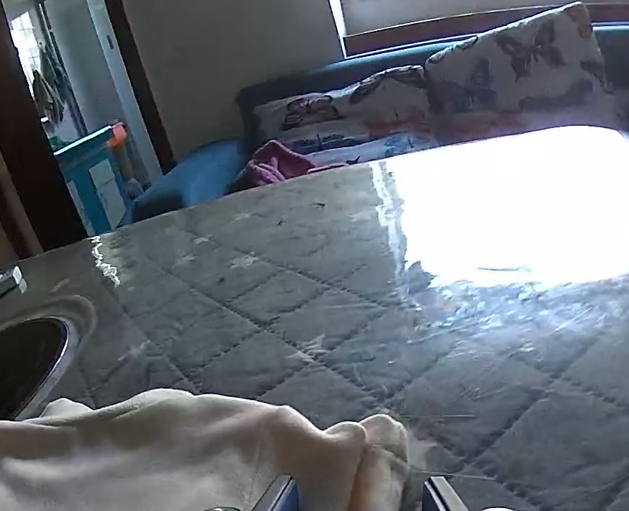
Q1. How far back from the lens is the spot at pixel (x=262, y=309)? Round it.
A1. 33 centimetres

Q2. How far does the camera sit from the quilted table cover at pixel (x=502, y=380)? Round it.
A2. 21 centimetres

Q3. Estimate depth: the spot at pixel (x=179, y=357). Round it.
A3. 31 centimetres

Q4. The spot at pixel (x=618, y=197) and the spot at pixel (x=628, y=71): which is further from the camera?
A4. the spot at pixel (x=628, y=71)

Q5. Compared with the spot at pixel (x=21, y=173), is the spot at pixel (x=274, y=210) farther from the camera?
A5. no

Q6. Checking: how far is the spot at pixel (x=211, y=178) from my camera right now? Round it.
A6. 158 centimetres

